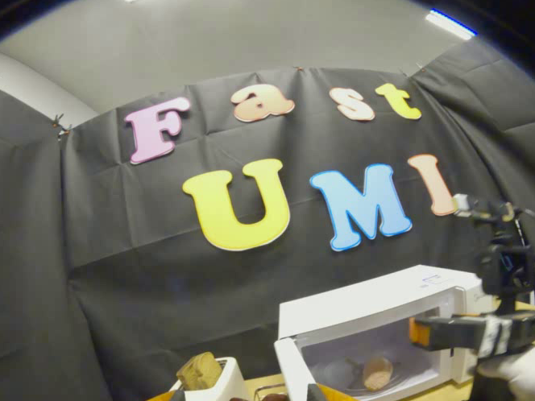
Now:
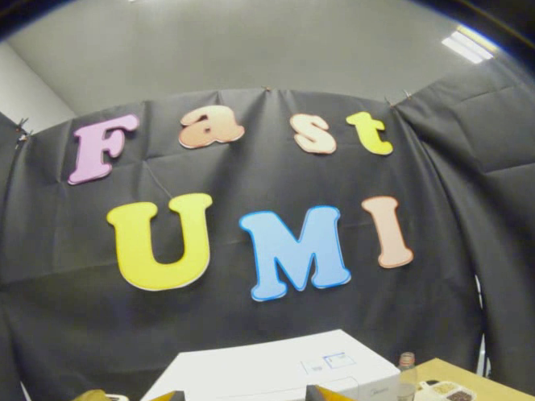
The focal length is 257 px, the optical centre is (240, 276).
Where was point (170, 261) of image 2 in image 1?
[253, 221]
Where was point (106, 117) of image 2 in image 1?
[154, 102]
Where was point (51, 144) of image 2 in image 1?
[100, 132]
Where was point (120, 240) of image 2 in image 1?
[200, 207]
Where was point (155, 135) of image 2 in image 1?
[210, 113]
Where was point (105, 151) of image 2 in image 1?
[163, 131]
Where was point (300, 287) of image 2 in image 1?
[371, 235]
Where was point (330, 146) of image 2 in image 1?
[369, 114]
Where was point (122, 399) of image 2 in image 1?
[230, 361]
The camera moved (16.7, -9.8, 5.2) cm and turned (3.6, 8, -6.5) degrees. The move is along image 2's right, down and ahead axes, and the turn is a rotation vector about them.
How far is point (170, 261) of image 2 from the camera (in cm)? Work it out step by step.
Match in image 1: (253, 221)
Lens distortion: too large to triangulate
Estimated depth ≈ 79.5 cm
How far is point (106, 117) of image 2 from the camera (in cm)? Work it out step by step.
Match in image 1: (154, 102)
Lens distortion: too large to triangulate
Estimated depth ≈ 82.3 cm
